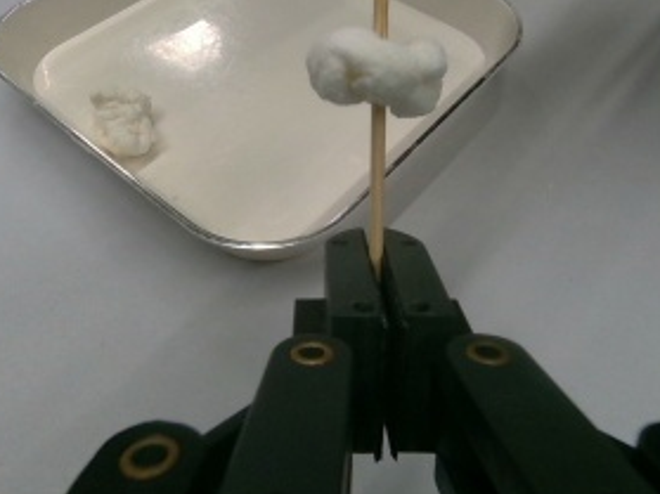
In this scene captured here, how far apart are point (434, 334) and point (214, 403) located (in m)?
0.075

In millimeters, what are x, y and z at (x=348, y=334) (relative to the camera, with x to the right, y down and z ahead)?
(3, 13, 77)

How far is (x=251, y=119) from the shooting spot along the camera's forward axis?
0.586 ft

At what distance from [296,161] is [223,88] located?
0.045 m

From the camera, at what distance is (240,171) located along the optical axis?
16.6 cm

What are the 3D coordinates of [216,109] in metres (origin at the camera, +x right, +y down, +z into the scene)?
(-0.040, -0.049, 0.181)

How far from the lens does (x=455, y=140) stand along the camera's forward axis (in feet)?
0.588

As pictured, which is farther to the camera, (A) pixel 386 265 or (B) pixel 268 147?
(B) pixel 268 147

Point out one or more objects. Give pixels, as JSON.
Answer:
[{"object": "thin wooden skewer", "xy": [379, 161]}, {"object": "shallow metal tray", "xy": [244, 239]}]

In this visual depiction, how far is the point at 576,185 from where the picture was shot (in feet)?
0.558

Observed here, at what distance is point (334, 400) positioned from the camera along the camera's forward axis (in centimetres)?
6.1

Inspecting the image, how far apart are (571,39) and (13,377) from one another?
0.232 meters

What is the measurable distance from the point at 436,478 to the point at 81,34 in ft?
0.675

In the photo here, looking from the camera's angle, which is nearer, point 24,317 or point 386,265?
point 386,265

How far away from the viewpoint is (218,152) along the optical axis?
0.558ft

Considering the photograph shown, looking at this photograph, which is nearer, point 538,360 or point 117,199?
point 538,360

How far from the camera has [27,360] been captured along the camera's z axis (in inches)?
5.20

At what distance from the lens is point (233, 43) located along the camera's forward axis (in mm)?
201
